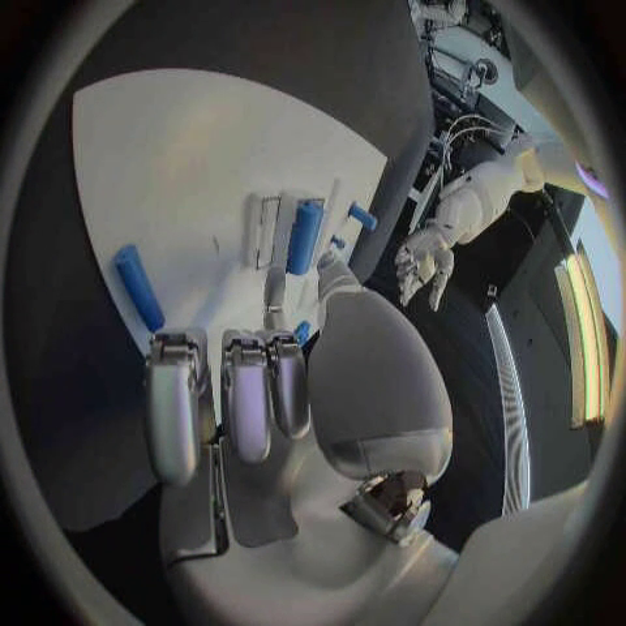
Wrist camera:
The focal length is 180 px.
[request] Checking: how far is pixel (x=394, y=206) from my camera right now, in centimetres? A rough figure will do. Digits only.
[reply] 49
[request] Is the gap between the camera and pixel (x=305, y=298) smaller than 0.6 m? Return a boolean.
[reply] true
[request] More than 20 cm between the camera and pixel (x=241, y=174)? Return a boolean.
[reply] false
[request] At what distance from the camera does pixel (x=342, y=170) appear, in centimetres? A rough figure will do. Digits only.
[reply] 19
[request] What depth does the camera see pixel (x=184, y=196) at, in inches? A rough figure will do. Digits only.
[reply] 3
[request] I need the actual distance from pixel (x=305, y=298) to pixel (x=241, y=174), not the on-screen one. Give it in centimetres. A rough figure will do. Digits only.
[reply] 22
